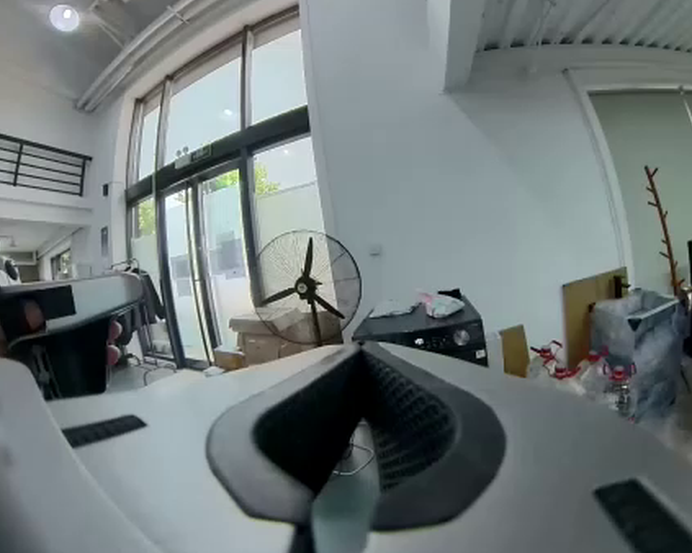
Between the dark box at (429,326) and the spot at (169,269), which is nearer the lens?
I'd say the dark box at (429,326).
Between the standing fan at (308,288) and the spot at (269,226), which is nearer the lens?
I'd say the standing fan at (308,288).
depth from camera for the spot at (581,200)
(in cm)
Looks like 123.2 centimeters.
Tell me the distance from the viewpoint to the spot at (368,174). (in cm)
I'd estimate 169.7 centimeters.
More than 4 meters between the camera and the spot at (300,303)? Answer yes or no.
no
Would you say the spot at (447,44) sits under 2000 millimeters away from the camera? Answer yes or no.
yes
